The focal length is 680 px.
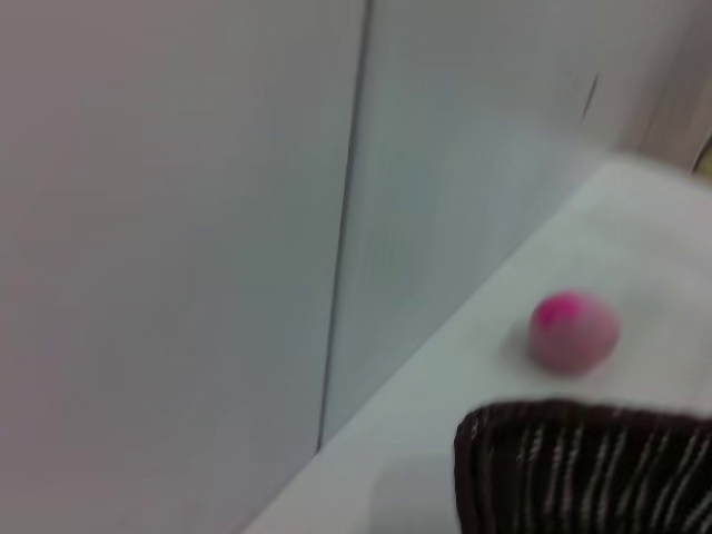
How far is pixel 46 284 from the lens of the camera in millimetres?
194

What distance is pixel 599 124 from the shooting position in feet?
2.373

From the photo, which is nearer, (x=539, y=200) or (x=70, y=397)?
(x=70, y=397)

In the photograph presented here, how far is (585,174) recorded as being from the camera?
77.7 cm

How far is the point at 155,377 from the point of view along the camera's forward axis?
0.261m

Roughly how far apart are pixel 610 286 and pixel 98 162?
55.0 centimetres

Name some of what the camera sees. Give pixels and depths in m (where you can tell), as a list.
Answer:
- peach (573, 329): 0.506 m
- basket (579, 468)

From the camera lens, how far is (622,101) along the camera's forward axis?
0.775m

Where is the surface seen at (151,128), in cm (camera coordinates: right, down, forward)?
(-5.8, -4.2, 20.0)

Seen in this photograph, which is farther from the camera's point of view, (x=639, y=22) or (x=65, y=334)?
(x=639, y=22)

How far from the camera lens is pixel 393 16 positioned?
290 millimetres

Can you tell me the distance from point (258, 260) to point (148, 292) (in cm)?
6.0

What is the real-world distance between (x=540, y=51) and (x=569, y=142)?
0.648ft

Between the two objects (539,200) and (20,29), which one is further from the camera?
(539,200)

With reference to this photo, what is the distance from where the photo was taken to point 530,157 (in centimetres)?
56.4

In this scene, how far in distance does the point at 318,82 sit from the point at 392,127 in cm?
7.7

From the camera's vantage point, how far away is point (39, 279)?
19.2 cm

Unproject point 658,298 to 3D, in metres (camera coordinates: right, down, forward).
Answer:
(0.286, 0.027, 0.633)
